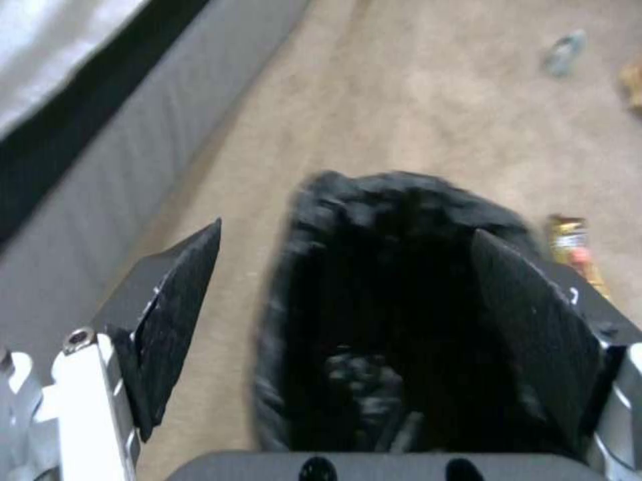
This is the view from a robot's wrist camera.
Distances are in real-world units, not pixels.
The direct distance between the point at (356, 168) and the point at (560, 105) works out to 0.603 m.
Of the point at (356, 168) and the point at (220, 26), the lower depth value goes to the point at (220, 26).
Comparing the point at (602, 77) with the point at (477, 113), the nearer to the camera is the point at (477, 113).
